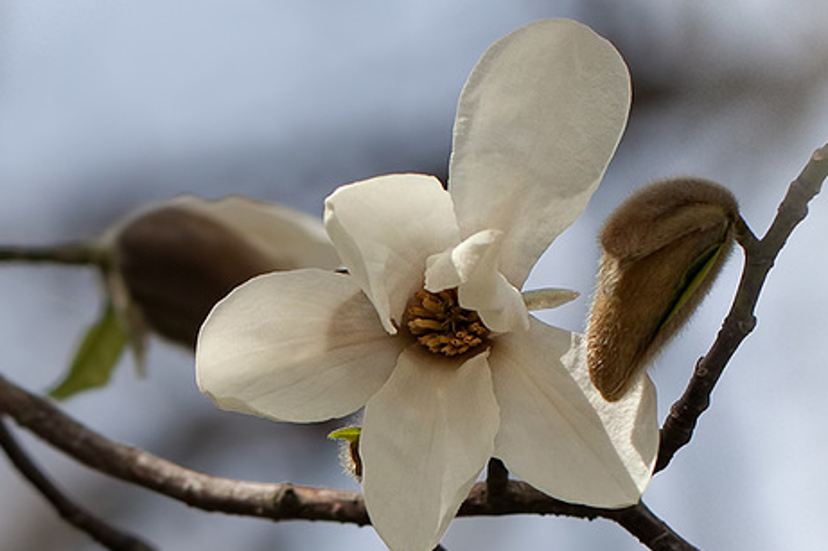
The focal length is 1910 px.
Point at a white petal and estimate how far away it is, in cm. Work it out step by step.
Location: (536, 135)
Opposite edges: (502, 270), (577, 22)
Size in the image = √((577 − 502)² + (270 − 22)²) = 259 px
Real size ≈ 4.2 cm
Distance from the camera = focal length × real size / size in the image = 1910 × 4.2 / 259 = 31.0 cm
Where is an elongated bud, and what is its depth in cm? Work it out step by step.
Location: (654, 273)
Opposite edges: (597, 388), (703, 180)
Size in the image = √((703 − 597)² + (388 − 180)²) = 233 px
Real size ≈ 3.6 cm
Distance from the camera = focal length × real size / size in the image = 1910 × 3.6 / 233 = 29.5 cm
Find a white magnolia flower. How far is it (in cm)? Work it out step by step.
Location: (457, 306)
Opposite edges: (370, 516), (581, 26)
Size in the image = √((581 − 370)² + (516 − 26)²) = 533 px
Real size ≈ 8.6 cm
Distance from the camera = focal length × real size / size in the image = 1910 × 8.6 / 533 = 30.8 cm
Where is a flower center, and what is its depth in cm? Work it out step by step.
Location: (446, 323)
Opposite edges: (408, 306), (487, 345)
Size in the image = √((487 − 408)² + (345 − 306)²) = 88 px
Real size ≈ 1.5 cm
Distance from the camera = focal length × real size / size in the image = 1910 × 1.5 / 88 = 32.6 cm
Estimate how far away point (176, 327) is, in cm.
47.1
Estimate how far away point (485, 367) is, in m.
0.31
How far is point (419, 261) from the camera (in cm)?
31.3
